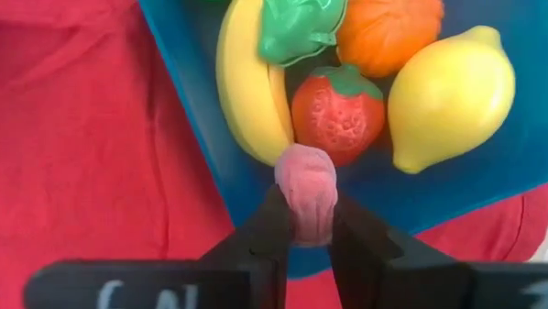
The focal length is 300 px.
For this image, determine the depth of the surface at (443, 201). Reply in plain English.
The surface at (443, 201) has a depth from the camera of 11.7 cm.

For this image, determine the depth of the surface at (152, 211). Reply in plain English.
The surface at (152, 211) has a depth from the camera of 16.5 cm.

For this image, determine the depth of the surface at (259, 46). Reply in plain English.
The surface at (259, 46) has a depth from the camera of 12.4 cm.

